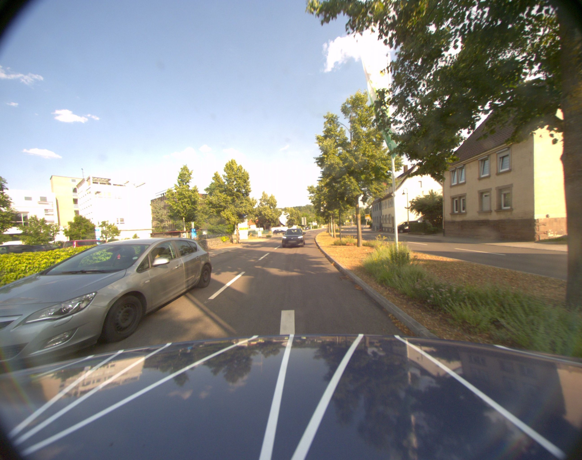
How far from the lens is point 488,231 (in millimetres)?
16826

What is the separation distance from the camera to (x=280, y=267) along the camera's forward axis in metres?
9.07

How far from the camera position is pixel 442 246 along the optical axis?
50.5ft

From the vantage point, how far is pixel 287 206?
61008mm

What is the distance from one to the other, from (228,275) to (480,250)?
15.0 metres

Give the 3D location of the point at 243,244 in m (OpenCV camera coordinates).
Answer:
(-5.69, 1.38, 24.09)

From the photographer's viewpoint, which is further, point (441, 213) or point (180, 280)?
point (441, 213)

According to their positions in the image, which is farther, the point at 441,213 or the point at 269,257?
the point at 441,213

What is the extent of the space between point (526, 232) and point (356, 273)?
49.8ft

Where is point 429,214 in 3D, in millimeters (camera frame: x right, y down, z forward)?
(18848, -2406, 27960)

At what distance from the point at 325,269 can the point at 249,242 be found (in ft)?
64.1

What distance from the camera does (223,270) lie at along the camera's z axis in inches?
350

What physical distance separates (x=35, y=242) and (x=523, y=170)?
6977 centimetres

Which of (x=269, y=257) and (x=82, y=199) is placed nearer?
(x=269, y=257)

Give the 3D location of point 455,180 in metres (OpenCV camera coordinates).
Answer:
(16.73, -5.32, 20.89)

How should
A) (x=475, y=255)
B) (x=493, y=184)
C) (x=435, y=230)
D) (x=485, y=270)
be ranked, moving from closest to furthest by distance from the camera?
(x=485, y=270) → (x=475, y=255) → (x=493, y=184) → (x=435, y=230)

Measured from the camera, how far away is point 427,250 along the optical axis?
13.0 metres

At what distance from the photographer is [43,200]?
6047 cm

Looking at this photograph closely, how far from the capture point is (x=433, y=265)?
7763 millimetres

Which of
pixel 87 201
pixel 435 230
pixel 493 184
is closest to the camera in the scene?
pixel 493 184

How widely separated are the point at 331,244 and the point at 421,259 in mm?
9667

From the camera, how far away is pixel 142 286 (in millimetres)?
3429

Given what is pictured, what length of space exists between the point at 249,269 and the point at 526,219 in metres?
18.6
